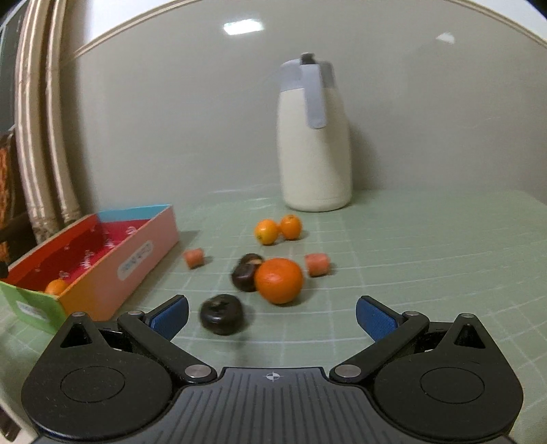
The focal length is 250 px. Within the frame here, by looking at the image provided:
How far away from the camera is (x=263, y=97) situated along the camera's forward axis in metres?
0.497

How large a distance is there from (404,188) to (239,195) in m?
0.381

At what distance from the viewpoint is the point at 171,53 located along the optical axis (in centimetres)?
46.9

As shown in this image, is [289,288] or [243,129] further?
[243,129]

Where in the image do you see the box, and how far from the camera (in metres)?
(103, 260), 0.205 metres

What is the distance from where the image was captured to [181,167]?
0.582 m

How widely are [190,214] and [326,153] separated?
0.946ft

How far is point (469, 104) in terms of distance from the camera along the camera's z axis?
0.419 meters

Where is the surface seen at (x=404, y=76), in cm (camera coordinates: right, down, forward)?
(29.5, -35.0, 43.1)

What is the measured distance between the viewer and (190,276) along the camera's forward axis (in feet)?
0.917

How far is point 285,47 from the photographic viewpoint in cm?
44.5

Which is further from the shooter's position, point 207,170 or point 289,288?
point 207,170

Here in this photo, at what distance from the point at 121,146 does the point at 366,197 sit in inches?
24.45

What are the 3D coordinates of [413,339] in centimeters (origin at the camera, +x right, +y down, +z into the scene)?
(4.7, 3.5, 7.0)

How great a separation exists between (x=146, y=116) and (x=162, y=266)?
0.445m

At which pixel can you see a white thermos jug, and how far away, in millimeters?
(315,143), 376 millimeters

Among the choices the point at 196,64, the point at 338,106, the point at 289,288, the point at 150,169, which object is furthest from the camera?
the point at 150,169

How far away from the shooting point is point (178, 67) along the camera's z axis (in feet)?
1.588

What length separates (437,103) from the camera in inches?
17.29
